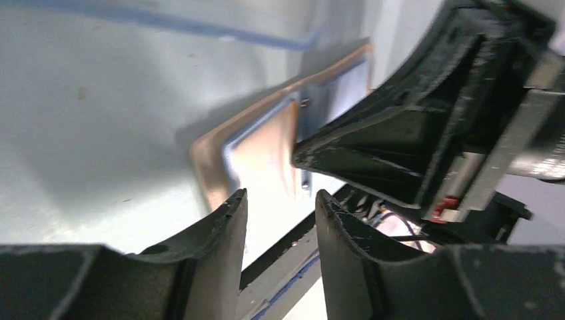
Q1. The credit card at pixel (263, 157) within 5.8 cm of the fingers' ends? (yes/no)
A1. yes

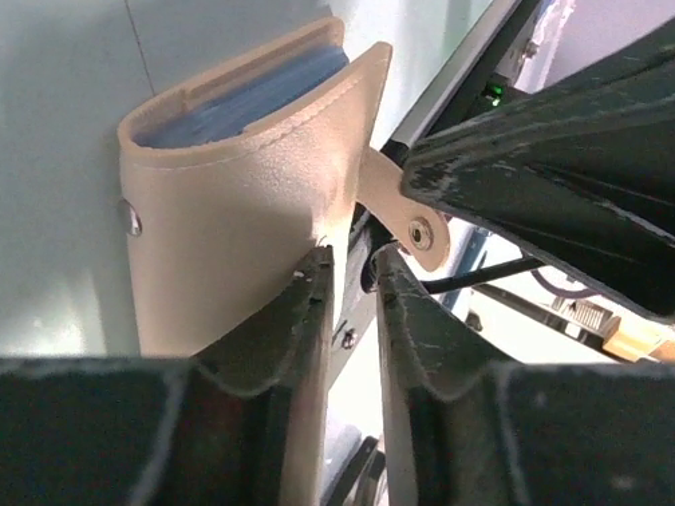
Q2. The card holder at pixel (231, 205) within 2.4 cm of the fingers' ends? (yes/no)
A2. no

